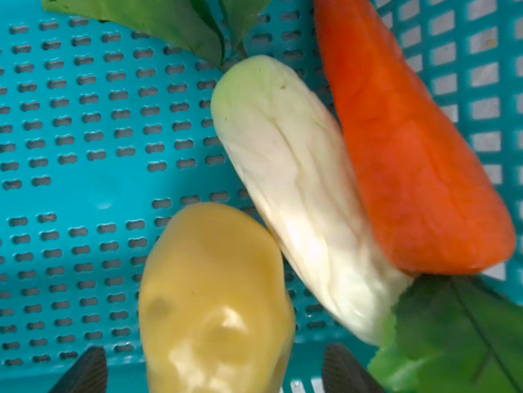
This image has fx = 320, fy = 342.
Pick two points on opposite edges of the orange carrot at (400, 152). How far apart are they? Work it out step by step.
True size ≈ 11.8 cm
Opposite edges: (314, 3), (470, 273)
Size in the image = √((470 - 314)² + (273 - 3)²) = 312 px
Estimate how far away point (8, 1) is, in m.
0.158
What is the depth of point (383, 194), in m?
0.114
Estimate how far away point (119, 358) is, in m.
0.176
